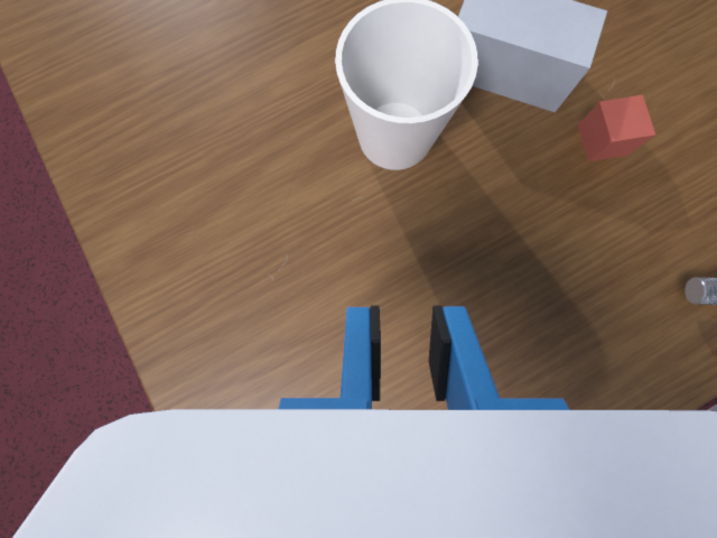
Measured in 3D, the distance from the spot at 439,174 to the cup at 403,76 is 6.8 centimeters.
The picture puts the cube at 616,128 at a depth of 27.1 centimeters.
The cup at 403,76 appears at a camera distance of 28.0 centimeters.
Of the block at 532,46 and the spot at 6,189, nearest the camera position is the block at 532,46.
From where the picture was taken, the spot at 121,114 is about 30.9 centimeters away.
Relative to the camera, the spot at 634,317 sits at a depth of 27.6 centimeters.
The camera sees the spot at 427,340 at a depth of 27.5 centimeters.
